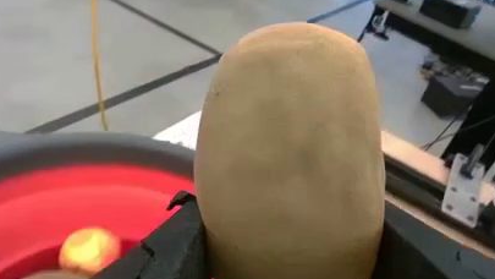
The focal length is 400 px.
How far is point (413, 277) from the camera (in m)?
0.076
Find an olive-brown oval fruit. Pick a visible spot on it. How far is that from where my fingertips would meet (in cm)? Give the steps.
Where the fingertips would meet: pixel (288, 209), depth: about 11.0 cm
Olive-brown oval fruit: pixel (291, 167), depth: about 8.6 cm
Forward = object depth - fingertip depth = 8.6 - 11.0 = -2.4 cm
Right of the fingertips: about -0.1 cm
Down from the fingertips: about -1.3 cm
Straight-line distance = sqrt(forward^2 + right^2 + down^2) = sqrt((-2.4)^2 + (-0.1)^2 + (-1.3)^2) = 2.7 cm
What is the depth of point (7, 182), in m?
0.195
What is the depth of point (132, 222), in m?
0.223
